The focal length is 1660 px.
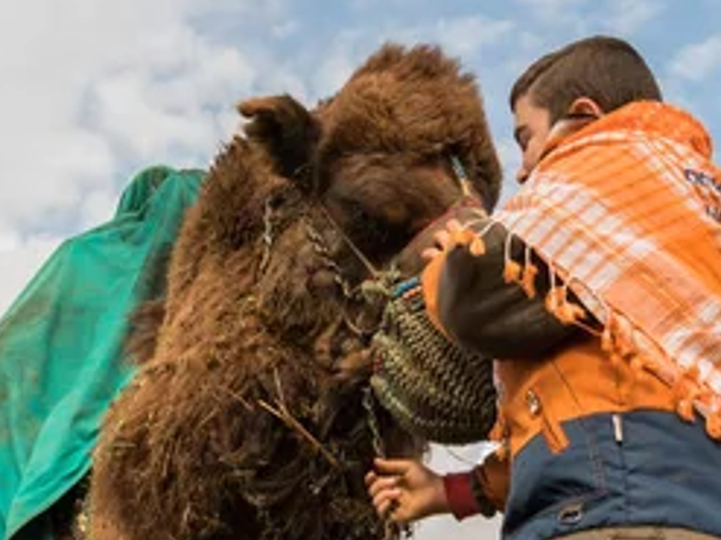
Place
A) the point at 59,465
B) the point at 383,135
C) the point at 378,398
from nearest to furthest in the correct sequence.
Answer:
the point at 378,398
the point at 383,135
the point at 59,465

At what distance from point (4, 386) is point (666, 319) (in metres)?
4.23

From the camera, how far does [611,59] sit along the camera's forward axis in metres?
3.87

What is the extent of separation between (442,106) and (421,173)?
292mm

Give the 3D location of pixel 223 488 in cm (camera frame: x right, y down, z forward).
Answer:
(-38, 60, 454)

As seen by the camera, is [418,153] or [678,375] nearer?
[678,375]

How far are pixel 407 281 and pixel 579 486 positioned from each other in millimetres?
1304

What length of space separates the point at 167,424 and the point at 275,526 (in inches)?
17.6

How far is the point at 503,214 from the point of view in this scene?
3.48 metres

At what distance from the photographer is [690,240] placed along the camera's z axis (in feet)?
11.3

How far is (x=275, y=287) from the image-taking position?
184 inches

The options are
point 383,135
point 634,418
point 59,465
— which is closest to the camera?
point 634,418

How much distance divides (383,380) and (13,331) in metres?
3.48

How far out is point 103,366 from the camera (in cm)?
658

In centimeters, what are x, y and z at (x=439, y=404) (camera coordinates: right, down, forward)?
(18, 31, 386)

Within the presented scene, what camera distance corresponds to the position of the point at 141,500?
4.87 meters

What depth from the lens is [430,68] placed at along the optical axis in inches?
208

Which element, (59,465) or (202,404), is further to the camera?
(59,465)

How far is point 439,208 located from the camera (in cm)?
482

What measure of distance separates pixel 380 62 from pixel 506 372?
2060mm

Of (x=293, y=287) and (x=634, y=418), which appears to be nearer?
(x=634, y=418)

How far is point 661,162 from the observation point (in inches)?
139

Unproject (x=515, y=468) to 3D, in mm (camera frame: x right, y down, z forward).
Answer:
(305, 393, 3292)
